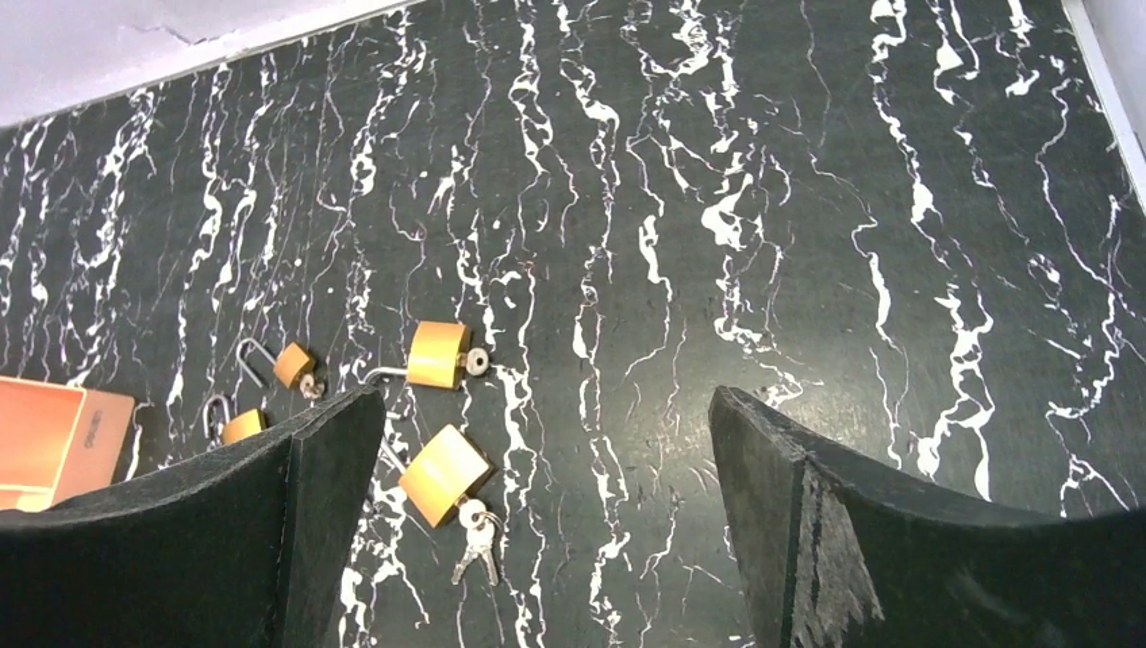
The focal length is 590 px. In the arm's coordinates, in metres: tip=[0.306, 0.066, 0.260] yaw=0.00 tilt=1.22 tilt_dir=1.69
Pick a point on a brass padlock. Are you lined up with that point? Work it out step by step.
Brass padlock: at (292, 365)
Spot straight below the gripper: (677, 476)
Gap right in the image: about -0.297 m
Gap up in the image: about 0.093 m
Image right, in the arm's axes = (cos(yaw), sin(yaw)) = (cos(0.00), sin(0.00)) = (1.000, 0.000)
Image up, in the arm's axes = (-sin(yaw), cos(yaw)) = (0.000, 1.000)
Move = gap right * image right + gap up * image up = -0.297 * (1.000, 0.000) + 0.093 * (0.000, 1.000) = (-0.297, 0.093) m
Target = tip + move = (0.306, 0.066) + (-0.297, 0.093) = (0.009, 0.159) m
Distance to move = sqrt((-0.297)^2 + 0.093^2) = 0.311 m
Lined up (within 0.02 m)? 0.311 >= 0.02, so no
